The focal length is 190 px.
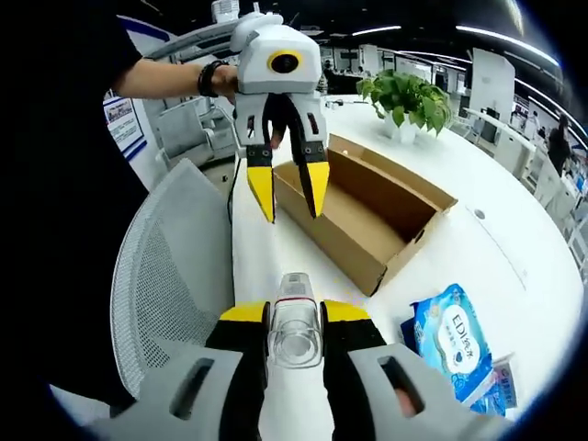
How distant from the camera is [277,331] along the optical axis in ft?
0.277

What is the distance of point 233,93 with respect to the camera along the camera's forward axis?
0.200 m

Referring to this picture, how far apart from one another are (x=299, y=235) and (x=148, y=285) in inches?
10.63

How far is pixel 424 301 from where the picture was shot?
0.185 meters

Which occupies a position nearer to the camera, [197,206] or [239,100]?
[239,100]

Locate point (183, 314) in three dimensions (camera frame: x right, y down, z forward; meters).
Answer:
(-0.150, 0.131, 0.206)

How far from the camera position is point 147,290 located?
17.9 centimetres

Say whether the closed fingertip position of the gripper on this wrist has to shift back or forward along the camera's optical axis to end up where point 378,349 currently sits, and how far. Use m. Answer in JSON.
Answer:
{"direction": "back", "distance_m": 0.073}

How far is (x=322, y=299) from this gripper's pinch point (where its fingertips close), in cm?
15.7

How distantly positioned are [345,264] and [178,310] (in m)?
0.249

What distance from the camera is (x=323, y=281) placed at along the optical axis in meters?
0.288

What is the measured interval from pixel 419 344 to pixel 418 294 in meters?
0.101

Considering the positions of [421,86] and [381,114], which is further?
[381,114]

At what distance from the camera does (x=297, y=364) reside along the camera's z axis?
7.7 cm

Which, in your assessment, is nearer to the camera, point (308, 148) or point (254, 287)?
point (308, 148)

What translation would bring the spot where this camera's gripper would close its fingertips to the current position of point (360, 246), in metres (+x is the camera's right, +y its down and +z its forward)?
(0.069, -0.019, 0.098)

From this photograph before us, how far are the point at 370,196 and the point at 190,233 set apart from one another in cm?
35.5

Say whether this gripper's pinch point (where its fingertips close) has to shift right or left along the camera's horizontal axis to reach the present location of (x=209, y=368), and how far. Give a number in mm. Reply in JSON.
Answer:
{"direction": "left", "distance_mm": 43}

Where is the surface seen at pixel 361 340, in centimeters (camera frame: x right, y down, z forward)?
(2.7, 5.0, 6.4)

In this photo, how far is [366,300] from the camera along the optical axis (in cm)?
25.4

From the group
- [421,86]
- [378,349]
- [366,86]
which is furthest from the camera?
[366,86]

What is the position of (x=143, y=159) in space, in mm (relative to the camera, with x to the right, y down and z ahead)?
(-1641, -630, 1564)

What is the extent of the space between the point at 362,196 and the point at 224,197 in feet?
1.053

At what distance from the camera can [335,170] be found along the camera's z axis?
443 mm

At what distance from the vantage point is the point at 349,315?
0.085 metres

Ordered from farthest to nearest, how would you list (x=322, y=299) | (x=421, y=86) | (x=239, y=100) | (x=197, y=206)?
(x=421, y=86), (x=197, y=206), (x=322, y=299), (x=239, y=100)

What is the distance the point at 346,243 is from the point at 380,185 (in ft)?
0.532
